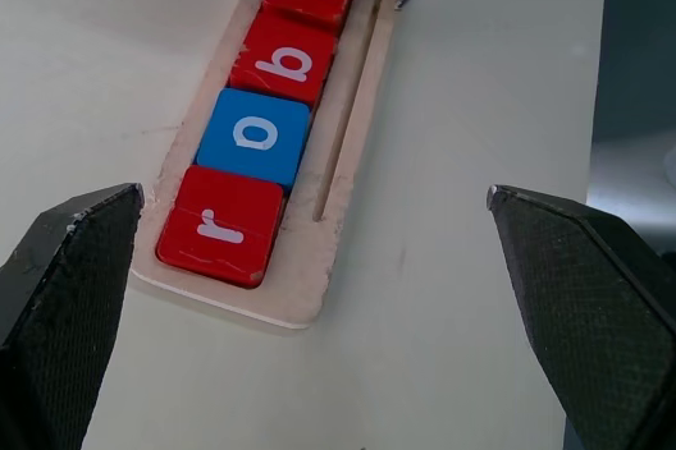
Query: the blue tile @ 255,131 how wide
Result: 3.1 centimetres
